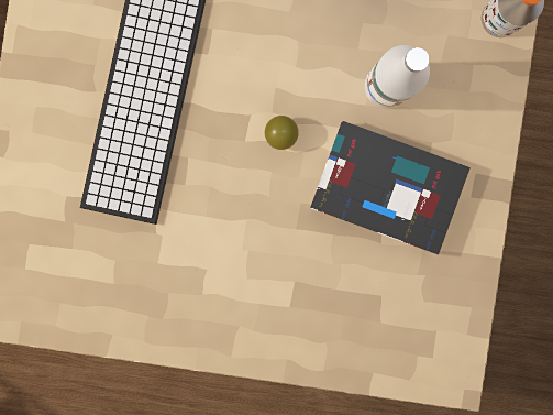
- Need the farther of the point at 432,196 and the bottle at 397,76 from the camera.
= point at 432,196
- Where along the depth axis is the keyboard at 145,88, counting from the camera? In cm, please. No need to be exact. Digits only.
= 139
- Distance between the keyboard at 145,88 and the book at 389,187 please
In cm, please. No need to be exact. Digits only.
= 44
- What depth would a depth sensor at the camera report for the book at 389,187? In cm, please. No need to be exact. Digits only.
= 137
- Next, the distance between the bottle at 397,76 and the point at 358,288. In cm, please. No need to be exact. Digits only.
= 40
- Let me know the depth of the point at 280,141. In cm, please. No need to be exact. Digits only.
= 135
